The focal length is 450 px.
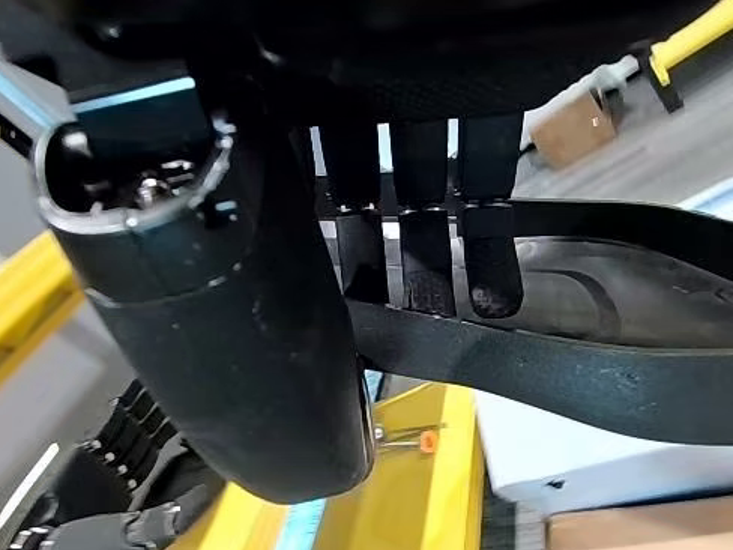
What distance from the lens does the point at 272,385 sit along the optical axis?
6.9cm

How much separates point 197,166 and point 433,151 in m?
0.078

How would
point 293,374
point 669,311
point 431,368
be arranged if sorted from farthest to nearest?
point 669,311
point 431,368
point 293,374

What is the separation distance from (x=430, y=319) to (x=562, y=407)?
0.110 ft

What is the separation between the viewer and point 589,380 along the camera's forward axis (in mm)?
91

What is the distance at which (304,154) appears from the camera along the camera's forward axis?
0.079 meters

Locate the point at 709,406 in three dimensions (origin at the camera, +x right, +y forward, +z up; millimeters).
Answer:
(67, 87, -26)

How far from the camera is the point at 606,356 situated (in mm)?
89

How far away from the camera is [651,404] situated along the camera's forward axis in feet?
0.291

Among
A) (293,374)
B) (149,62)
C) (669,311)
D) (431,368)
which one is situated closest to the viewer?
(149,62)

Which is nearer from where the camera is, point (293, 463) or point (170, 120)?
point (170, 120)

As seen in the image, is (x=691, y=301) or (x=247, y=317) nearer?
(x=247, y=317)

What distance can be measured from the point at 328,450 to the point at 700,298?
13.1cm

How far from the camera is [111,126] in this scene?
0.052 m

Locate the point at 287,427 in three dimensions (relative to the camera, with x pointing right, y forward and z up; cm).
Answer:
(-1.3, 7.5, -2.5)

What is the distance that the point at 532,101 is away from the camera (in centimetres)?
7.5

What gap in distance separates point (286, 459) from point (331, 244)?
0.069 metres

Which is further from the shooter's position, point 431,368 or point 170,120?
point 431,368

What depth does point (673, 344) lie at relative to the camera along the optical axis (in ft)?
0.413

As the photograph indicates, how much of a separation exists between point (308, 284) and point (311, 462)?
35 millimetres

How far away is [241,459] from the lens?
0.077 m

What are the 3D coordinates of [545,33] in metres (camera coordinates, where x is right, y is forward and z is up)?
(0.021, 0.052, 0.028)

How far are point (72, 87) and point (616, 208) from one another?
18.7 cm
